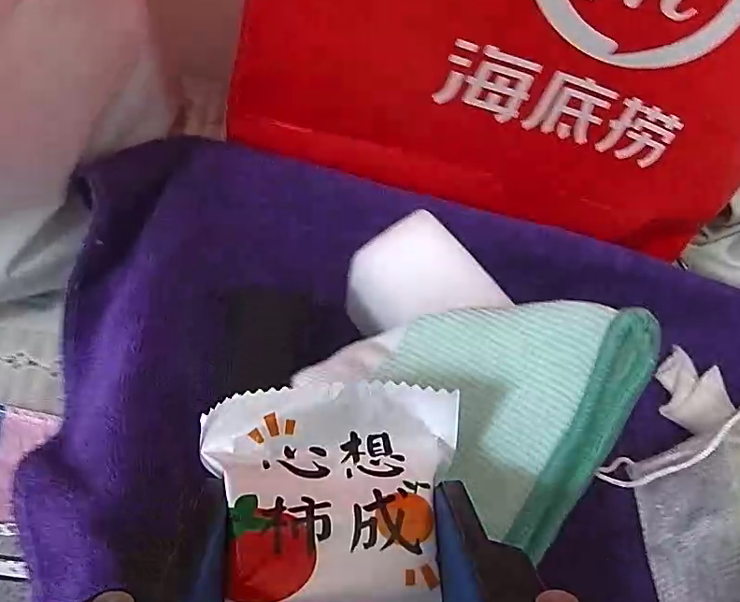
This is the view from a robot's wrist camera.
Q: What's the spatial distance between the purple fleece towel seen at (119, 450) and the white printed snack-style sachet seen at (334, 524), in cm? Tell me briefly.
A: That's roughly 6.0 cm.
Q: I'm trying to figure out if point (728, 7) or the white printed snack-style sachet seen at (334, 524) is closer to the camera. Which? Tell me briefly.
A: The white printed snack-style sachet seen at (334, 524) is nearer.
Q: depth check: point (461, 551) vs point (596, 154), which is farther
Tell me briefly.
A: Point (596, 154) is farther.
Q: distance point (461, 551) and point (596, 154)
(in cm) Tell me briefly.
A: 16.7 cm or so.
